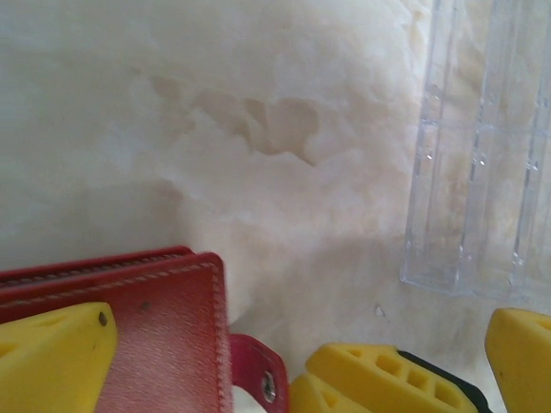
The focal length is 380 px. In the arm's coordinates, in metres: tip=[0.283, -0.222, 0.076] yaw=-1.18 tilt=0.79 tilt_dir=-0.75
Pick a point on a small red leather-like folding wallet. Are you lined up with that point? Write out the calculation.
Small red leather-like folding wallet: at (178, 361)
Going straight down, the gripper lands at: (216, 276)
Gap right in the picture: about -0.015 m
Gap up in the picture: about -0.025 m
Picture right, in the arm's axes = (cos(yaw), sin(yaw)) = (cos(-1.18), sin(-1.18)) = (0.381, -0.925)
Picture up, in the arm's axes = (-sin(yaw), cos(yaw)) = (0.925, 0.381)
Move = gap right * picture right + gap up * picture up = -0.015 * (0.381, -0.925) + (-0.025) * (0.925, 0.381) = (-0.029, 0.004) m
New position = tip + move = (0.283, -0.222) + (-0.029, 0.004) = (0.254, -0.218) m
Length of the move = sqrt((-0.029)^2 + 0.004^2) = 0.029 m
Lined up (within 0.02 m)? 0.029 >= 0.02, so no
